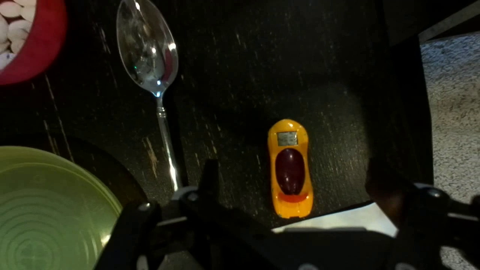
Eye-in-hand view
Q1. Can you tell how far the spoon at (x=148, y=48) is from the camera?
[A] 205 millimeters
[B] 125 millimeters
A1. A

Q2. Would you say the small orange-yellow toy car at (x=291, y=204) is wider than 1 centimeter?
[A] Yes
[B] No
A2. A

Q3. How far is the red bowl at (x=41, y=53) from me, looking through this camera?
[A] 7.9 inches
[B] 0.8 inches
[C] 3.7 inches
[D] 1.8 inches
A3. A

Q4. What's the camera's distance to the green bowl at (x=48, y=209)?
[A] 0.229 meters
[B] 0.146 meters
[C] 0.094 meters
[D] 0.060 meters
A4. A

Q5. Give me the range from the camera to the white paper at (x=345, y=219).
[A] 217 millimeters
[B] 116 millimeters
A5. A

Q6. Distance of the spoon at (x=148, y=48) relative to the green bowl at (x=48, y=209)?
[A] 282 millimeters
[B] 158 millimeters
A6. B

